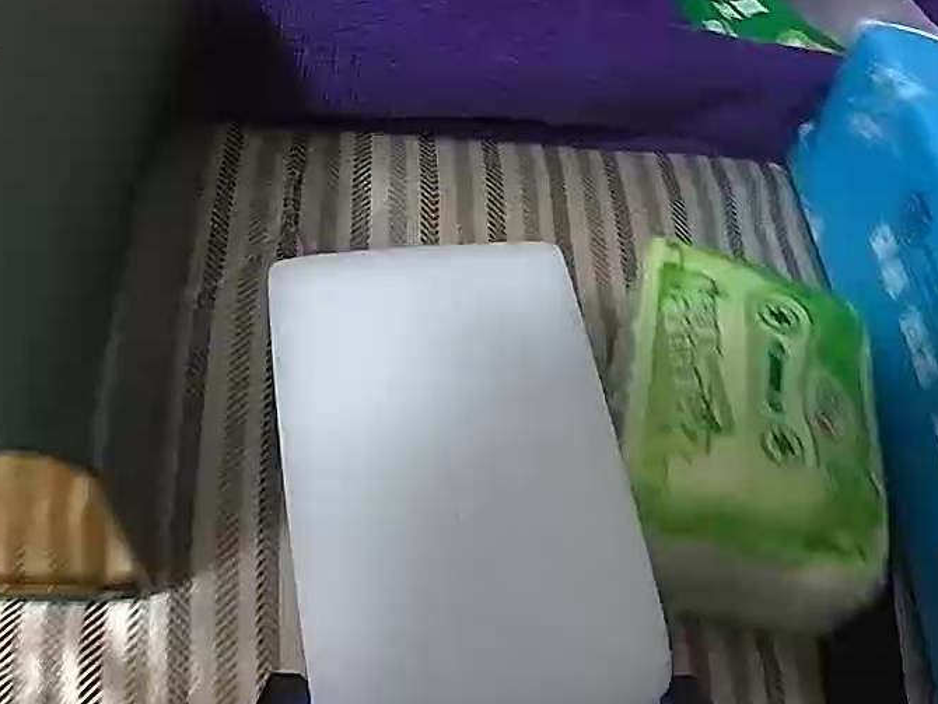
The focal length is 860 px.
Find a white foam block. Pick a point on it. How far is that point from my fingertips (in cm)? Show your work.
Where the fingertips would meet: pixel (479, 701), depth ≈ 13.1 cm
White foam block: pixel (476, 595), depth ≈ 11.3 cm
Forward = object depth − fingertip depth = 11.3 − 13.1 = -1.8 cm
Right of the fingertips ≈ 0.0 cm
Down from the fingertips ≈ -1.9 cm
Straight-line distance = √(forward² + right² + down²) = √((-1.8)² + 0.0² + (-1.9)²) = 2.6 cm
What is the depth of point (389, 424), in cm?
12.1
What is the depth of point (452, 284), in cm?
13.3
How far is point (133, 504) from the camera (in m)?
0.117
